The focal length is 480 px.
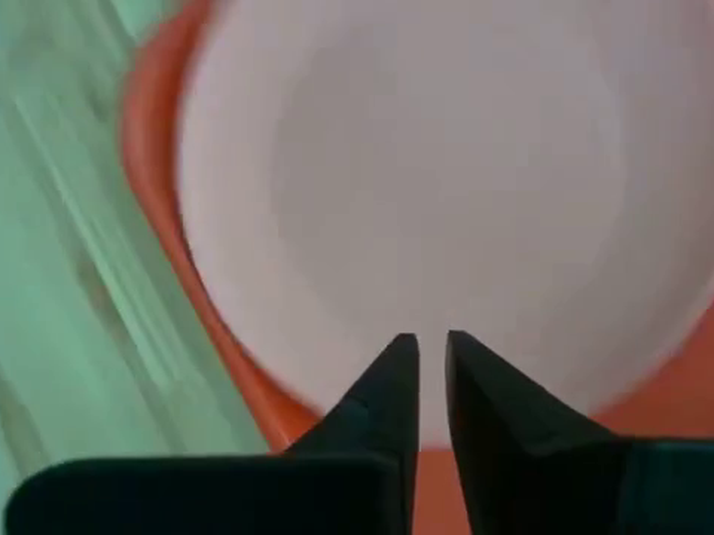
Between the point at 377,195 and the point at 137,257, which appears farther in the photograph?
the point at 137,257

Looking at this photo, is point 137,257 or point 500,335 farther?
point 137,257

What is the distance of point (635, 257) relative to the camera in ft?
0.65

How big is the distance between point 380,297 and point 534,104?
112mm

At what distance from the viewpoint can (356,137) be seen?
0.773ft

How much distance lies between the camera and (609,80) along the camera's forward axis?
202 mm

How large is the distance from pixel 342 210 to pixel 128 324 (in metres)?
0.14

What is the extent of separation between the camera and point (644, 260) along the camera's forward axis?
197 millimetres

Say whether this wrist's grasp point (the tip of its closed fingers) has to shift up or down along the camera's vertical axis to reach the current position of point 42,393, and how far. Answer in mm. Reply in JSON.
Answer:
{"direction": "down", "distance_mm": 58}

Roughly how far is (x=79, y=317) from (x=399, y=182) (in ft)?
0.68

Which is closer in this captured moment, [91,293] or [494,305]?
[494,305]

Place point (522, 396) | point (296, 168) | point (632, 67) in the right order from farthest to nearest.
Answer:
1. point (296, 168)
2. point (632, 67)
3. point (522, 396)

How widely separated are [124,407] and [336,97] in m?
0.21

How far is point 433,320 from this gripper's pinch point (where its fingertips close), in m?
0.12

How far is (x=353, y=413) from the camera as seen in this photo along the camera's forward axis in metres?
0.07

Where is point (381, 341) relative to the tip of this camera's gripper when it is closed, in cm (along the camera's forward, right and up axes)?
(12.5, -0.4, -1.7)

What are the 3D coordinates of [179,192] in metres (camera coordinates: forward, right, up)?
(0.242, -0.086, 0.037)

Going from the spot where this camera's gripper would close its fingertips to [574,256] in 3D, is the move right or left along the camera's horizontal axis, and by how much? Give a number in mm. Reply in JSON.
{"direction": "right", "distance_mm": 78}

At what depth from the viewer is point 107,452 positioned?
295 millimetres

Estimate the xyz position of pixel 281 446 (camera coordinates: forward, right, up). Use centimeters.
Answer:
(24.2, -3.7, -8.8)

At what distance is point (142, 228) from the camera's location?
0.914ft

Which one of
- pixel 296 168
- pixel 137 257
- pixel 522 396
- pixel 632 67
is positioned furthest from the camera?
pixel 137 257

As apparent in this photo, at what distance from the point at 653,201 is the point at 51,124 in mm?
321

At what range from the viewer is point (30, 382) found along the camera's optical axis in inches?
12.14

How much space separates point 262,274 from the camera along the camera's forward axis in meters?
0.24

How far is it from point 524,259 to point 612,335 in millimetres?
50

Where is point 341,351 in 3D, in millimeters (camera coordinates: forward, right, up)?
(235, -7, -40)
